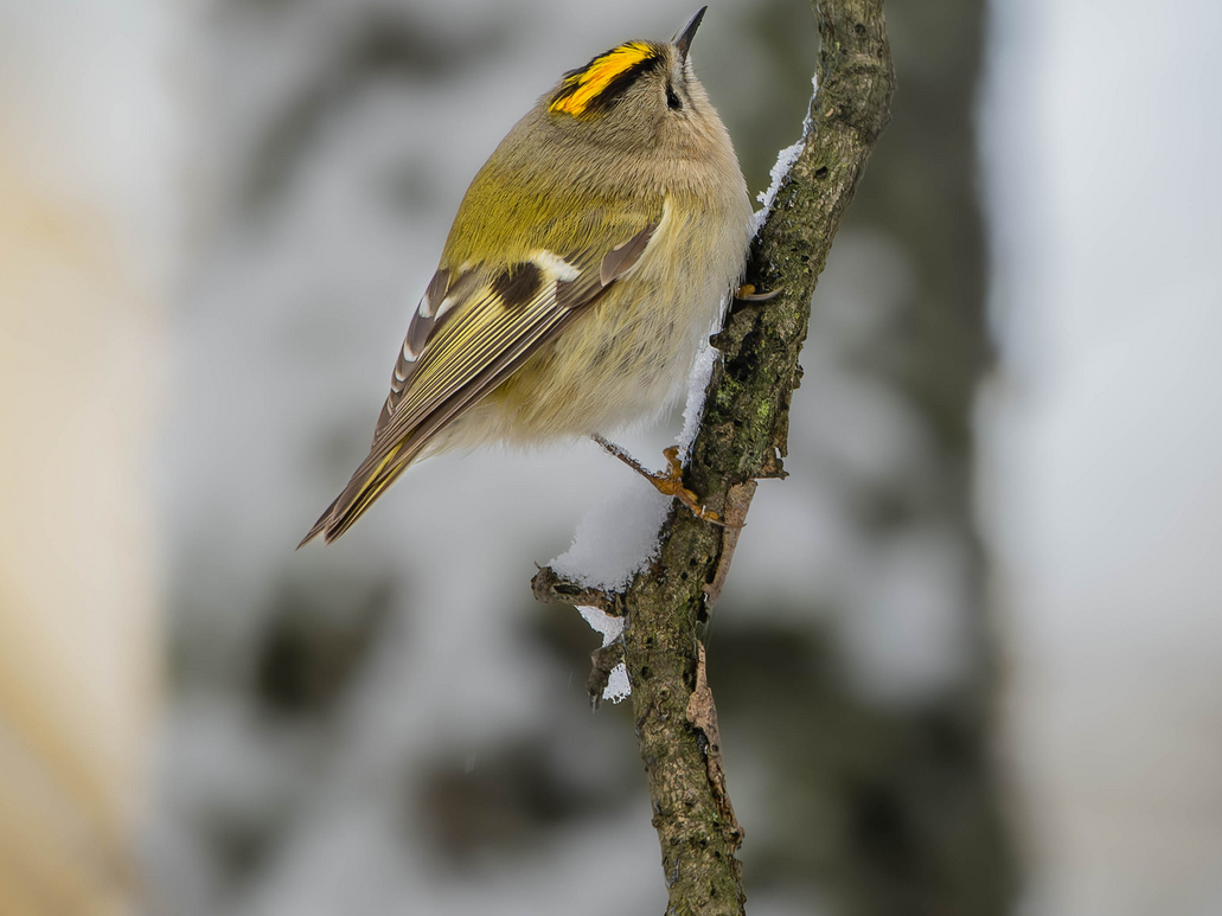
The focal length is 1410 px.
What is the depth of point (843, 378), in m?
0.206
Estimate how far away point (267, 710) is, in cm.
20.2
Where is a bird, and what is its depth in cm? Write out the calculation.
Pixel: (570, 276)
Edges: (305, 545), (704, 7)
Size in the image = sqrt((704 - 305)**2 + (545 - 7)**2) = 670 px
True size ~ 8.4 cm
Depth = focal length * true size / size in the image = 1410 * 8.4 / 670 = 17.7 cm
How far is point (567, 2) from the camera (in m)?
0.208
